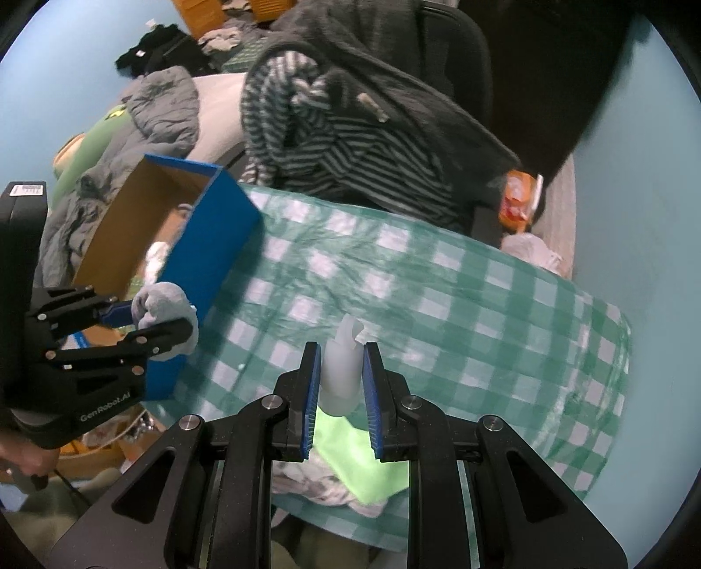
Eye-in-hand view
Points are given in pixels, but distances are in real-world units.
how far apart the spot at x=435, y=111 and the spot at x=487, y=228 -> 19.8 centimetres
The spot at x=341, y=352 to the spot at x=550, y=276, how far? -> 31.3 centimetres
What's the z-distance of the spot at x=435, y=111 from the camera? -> 31.9 centimetres
